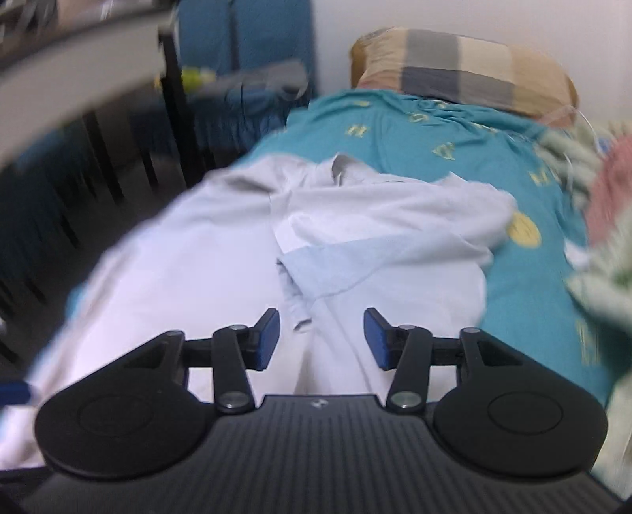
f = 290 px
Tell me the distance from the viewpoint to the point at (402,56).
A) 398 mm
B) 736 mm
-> B
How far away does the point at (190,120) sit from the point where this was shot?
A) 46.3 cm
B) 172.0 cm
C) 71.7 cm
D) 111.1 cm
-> C
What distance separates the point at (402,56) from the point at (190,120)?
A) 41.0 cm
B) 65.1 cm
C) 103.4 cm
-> B
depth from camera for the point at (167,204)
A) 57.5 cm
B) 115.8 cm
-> B
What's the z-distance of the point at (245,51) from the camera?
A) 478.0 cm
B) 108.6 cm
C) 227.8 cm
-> B
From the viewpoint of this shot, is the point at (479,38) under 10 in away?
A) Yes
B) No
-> B
